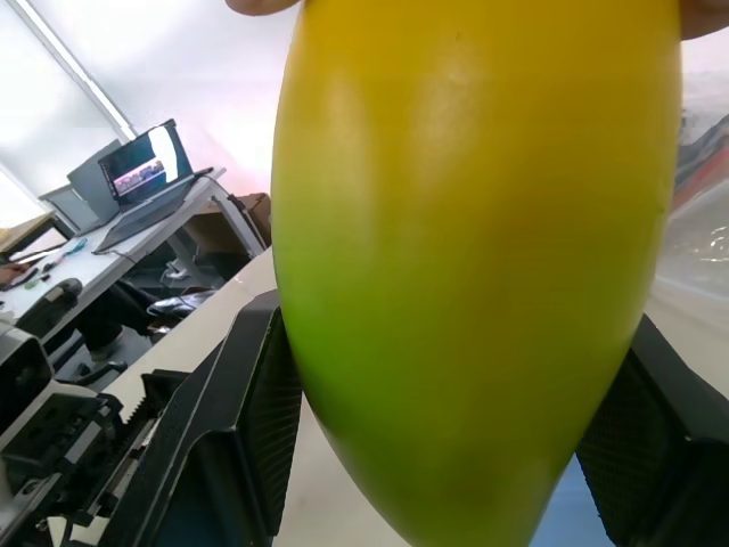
Q1. Calculate the distance from point column 284, row 328 to point column 723, row 248.
1) 36.9 cm
2) 8.3 cm
3) 4.0 cm
4) 17.5 cm
A1. 1

Q2. Check whether point column 723, row 248 lies at a greater depth than point column 436, row 490.
1) Yes
2) No
A2. 1

Q3. Range to point column 207, row 369?
1) 6.4 cm
2) 2.0 cm
3) 2.9 cm
4) 4.3 cm
A3. 1

Q4. Distance of point column 436, row 490 relative to point column 400, row 489?
A4. 0.5 cm

Q5. the depth at point column 284, row 328?
1) 3.7 cm
2) 7.1 cm
A5. 2

Q6. Distance of point column 400, row 489 from the lens?
1) 10.0 cm
2) 6.6 cm
3) 15.1 cm
4) 4.4 cm
A6. 2

Q7. Along the viewing direction, how far away is point column 624, row 508?
1) 13.1 cm
2) 6.5 cm
A7. 2

Q8. Find the distance between point column 379, row 498 and the camera.
1) 3.4 cm
2) 4.9 cm
3) 7.1 cm
A8. 3

